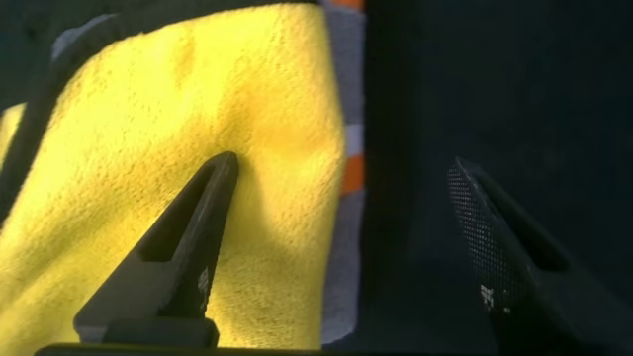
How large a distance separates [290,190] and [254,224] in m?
0.019

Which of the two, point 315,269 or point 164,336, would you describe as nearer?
point 164,336

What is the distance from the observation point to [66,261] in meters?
0.122

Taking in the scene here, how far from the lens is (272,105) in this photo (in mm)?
116

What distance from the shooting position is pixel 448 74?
0.168m

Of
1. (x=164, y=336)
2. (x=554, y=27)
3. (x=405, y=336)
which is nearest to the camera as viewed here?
(x=164, y=336)

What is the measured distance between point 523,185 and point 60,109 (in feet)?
0.708

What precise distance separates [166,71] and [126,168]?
3.9 centimetres

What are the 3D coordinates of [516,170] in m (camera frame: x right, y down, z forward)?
(0.107, -0.006, 0.168)

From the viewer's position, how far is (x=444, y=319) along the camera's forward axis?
18.5cm

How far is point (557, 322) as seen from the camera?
0.221 feet

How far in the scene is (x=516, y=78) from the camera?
163mm

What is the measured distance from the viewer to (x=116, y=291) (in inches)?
2.65

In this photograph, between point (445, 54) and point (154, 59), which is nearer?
point (154, 59)

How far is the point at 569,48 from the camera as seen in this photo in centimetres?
15.8

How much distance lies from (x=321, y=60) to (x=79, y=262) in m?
0.120

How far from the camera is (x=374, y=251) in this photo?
186mm

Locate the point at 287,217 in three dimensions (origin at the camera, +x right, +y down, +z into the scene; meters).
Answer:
(-0.010, 0.013, 0.118)

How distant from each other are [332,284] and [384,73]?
0.372ft

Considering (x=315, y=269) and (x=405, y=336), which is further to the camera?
(x=405, y=336)

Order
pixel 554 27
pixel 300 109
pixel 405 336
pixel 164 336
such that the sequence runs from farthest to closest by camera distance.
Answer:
pixel 405 336 → pixel 554 27 → pixel 300 109 → pixel 164 336

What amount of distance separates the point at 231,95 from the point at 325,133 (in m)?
0.037

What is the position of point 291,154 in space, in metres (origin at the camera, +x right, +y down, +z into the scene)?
(-0.008, -0.010, 0.118)
